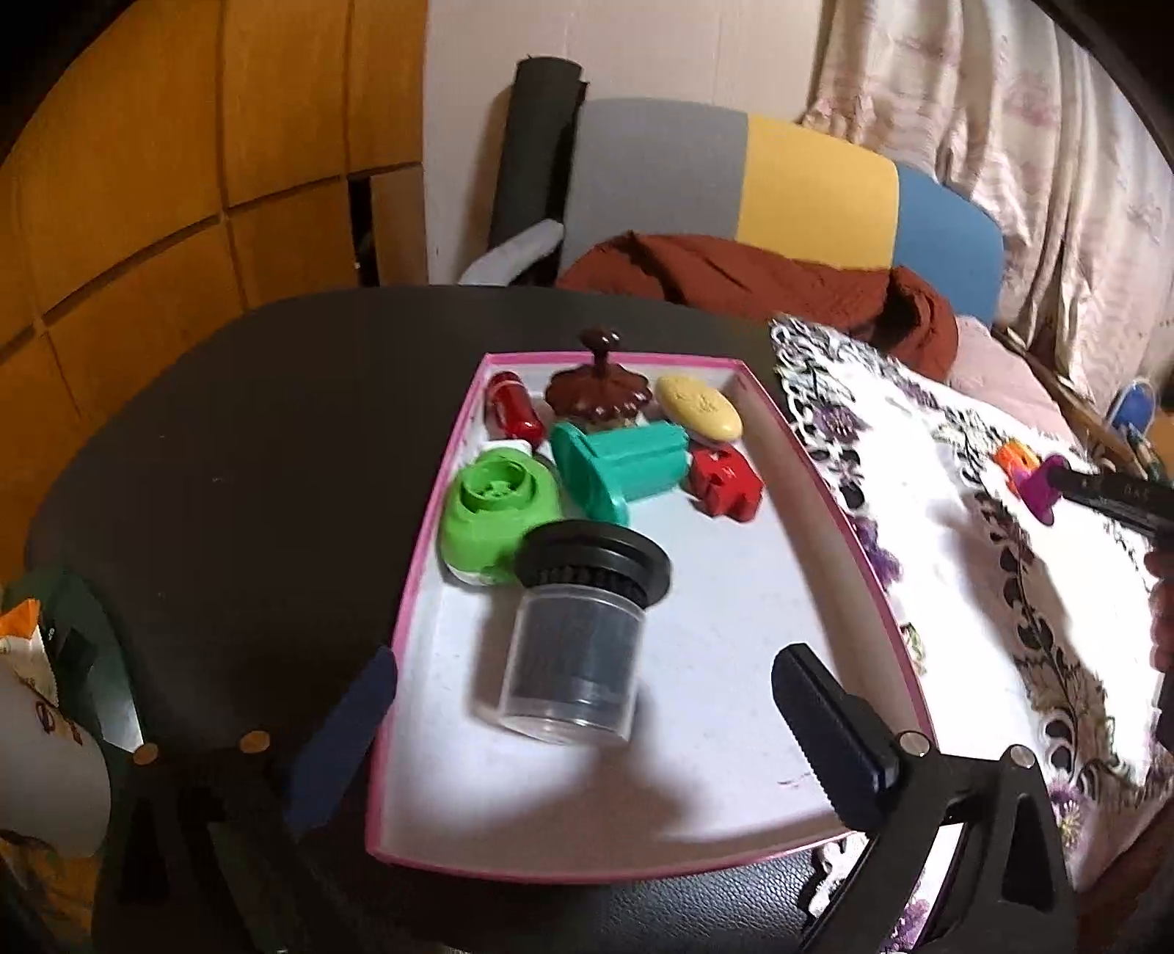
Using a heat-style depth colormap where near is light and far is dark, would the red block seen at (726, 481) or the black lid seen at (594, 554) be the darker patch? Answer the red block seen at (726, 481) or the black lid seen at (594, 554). the red block
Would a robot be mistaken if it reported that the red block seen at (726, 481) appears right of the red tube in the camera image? no
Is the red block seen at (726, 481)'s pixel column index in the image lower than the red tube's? no
